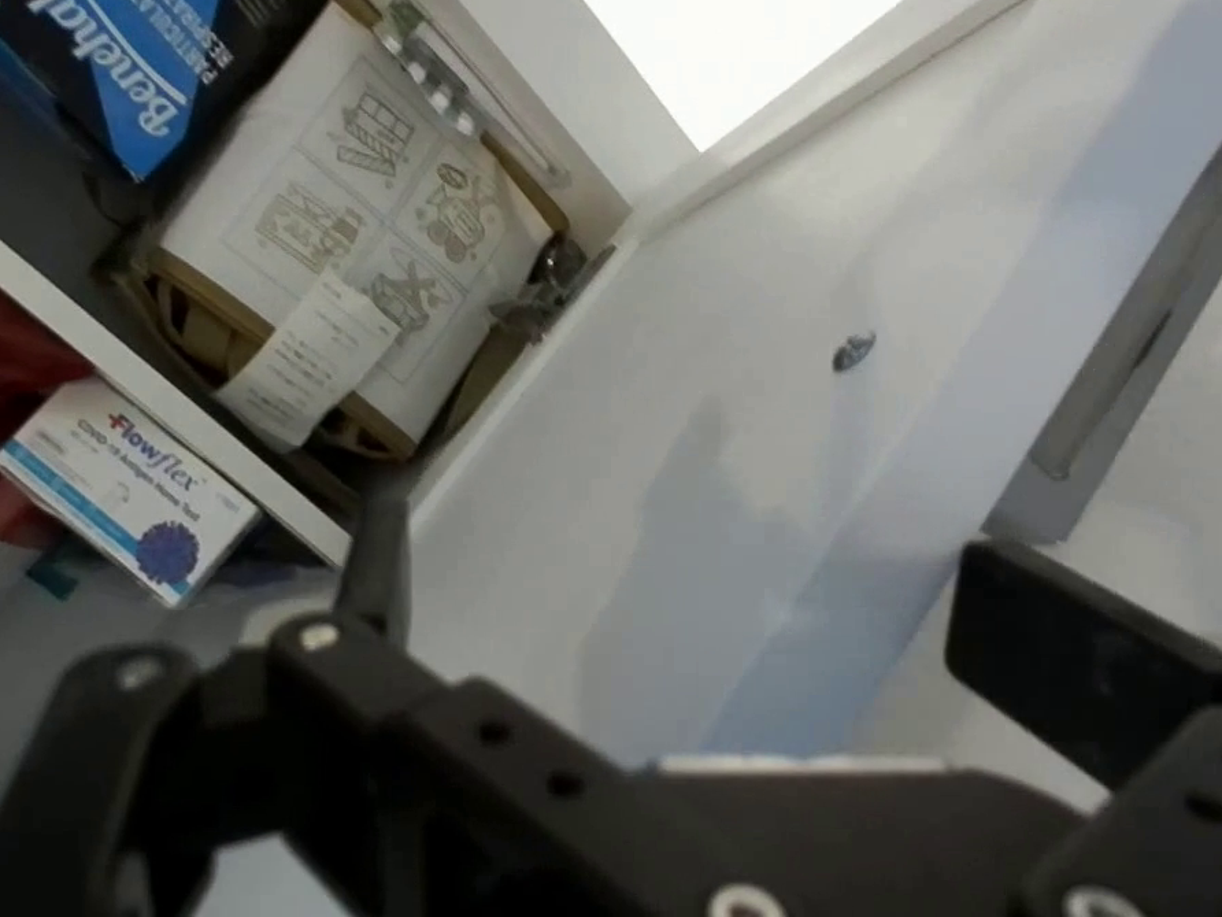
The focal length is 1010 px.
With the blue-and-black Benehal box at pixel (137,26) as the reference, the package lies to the right in the picture.
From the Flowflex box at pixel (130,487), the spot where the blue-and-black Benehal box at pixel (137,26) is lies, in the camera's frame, 0.3cm to the right, 23.2cm up and 0.3cm forward.
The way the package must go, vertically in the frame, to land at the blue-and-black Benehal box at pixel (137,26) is up.
